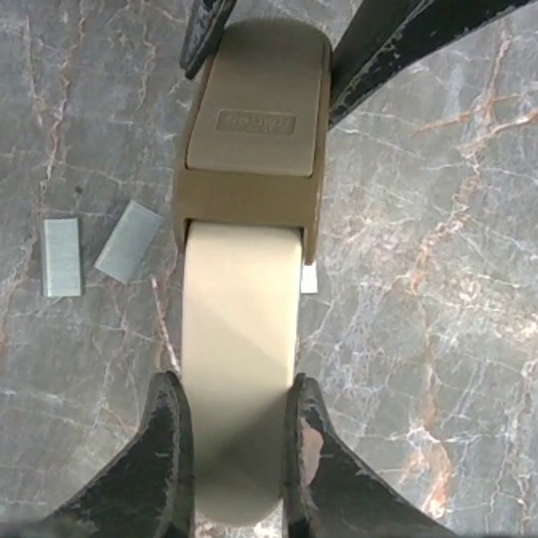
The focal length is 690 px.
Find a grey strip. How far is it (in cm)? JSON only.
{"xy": [61, 263], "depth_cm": 23.0}
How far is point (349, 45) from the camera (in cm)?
14.7
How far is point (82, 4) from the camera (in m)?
0.233
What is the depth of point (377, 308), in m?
0.244
